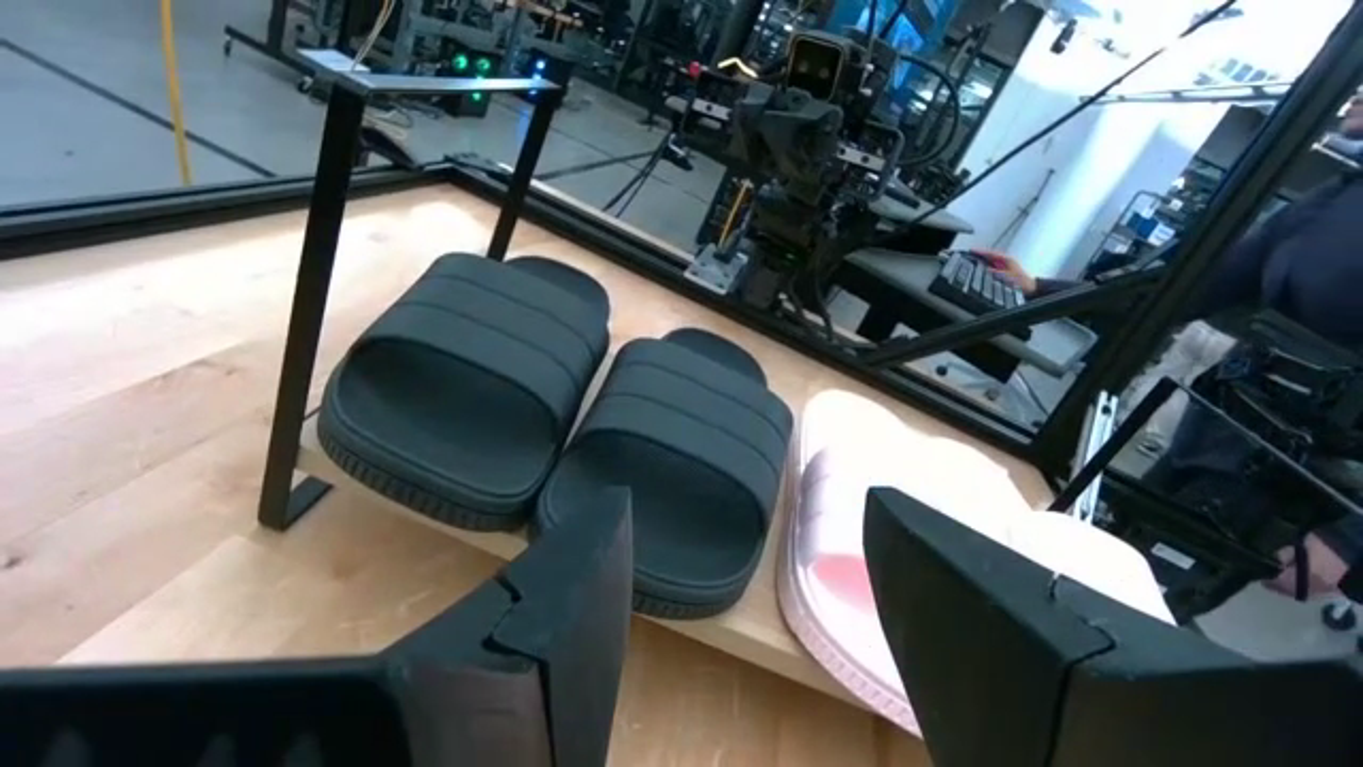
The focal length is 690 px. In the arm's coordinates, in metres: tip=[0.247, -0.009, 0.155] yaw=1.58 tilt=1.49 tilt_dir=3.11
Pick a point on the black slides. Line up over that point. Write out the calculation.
Black slides: at (552, 416)
Where the gripper would land: below the picture
Offset right in the picture ≈ -0.033 m
Offset up in the picture ≈ 0.159 m
Picture right, in the arm's axes = (cos(yaw), sin(yaw)) = (cos(1.58), sin(1.58)) = (-0.009, 1.000)
Picture up, in the arm's axes = (-sin(yaw), cos(yaw)) = (-1.000, -0.009)
Move = offset right × picture right + offset up × picture up = -0.033 × (-0.009, 1.000) + 0.159 × (-1.000, -0.009) = (-0.159, -0.034) m
Goal = tip + move = (0.247, -0.009) + (-0.159, -0.034) = (0.088, -0.043) m
Length of the move = √((-0.159)² + (-0.034)²) = 0.163 m
Already lined up (within 0.02 m)? 0.163 ≥ 0.02, so no
